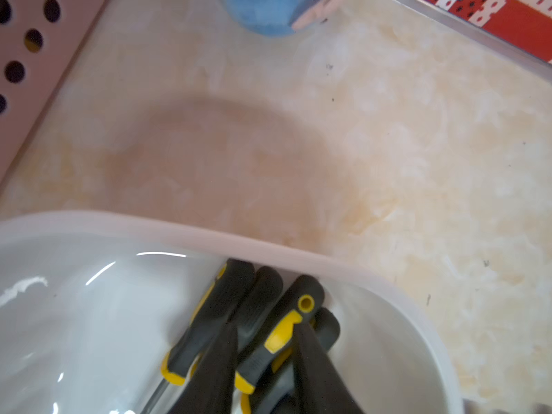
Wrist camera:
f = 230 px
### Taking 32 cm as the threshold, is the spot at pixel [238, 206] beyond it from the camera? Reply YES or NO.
NO.

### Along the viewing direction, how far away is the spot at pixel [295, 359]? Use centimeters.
8.5

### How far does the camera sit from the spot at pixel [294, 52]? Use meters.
0.141

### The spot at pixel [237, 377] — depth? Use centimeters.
10.7

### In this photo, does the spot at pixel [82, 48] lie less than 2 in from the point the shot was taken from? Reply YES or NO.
NO.

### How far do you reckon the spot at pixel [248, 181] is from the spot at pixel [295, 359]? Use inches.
3.3

